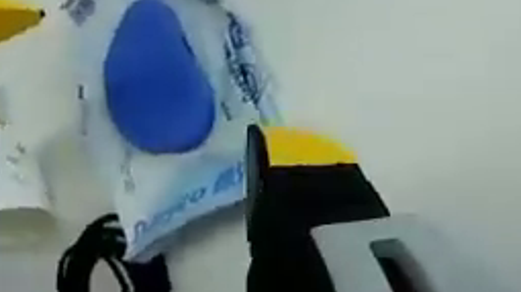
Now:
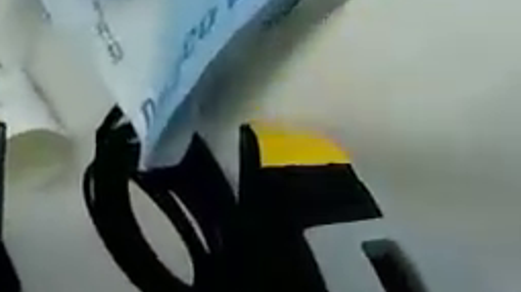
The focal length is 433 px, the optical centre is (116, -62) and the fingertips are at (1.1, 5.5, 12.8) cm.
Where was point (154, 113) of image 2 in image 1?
[143, 230]
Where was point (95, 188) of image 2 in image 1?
[68, 264]
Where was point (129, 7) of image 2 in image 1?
[148, 162]
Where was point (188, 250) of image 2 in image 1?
out of view
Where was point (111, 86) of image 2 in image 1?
[116, 203]
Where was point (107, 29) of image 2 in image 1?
[128, 170]
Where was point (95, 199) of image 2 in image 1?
[65, 272]
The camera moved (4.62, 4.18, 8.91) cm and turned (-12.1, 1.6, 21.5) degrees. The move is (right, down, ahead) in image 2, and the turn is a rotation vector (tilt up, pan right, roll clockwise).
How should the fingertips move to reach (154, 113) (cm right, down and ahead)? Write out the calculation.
Match in image 1: (143, 230)
Lens distortion: too large to triangulate
Depth by eye ≈ 14.2 cm
Right of the camera ≈ 1.3 cm
Down from the camera ≈ 6.1 cm
From the fingertips = (right, down, depth) − fingertips = (1.3, 6.1, 14.2) − (1.1, 5.5, 12.8) = (0.2, 0.6, 1.4) cm
Between the fingers? maybe
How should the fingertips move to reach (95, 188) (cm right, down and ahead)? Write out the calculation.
Match in image 1: (68, 264)
Lens distortion: too large to triangulate
Depth by eye ≈ 19.9 cm
Right of the camera ≈ -1.1 cm
Down from the camera ≈ 13.1 cm
From the fingertips = (right, down, depth) − fingertips = (-1.1, 13.1, 19.9) − (1.1, 5.5, 12.8) = (-2.2, 7.6, 7.1) cm
Between the fingers? no
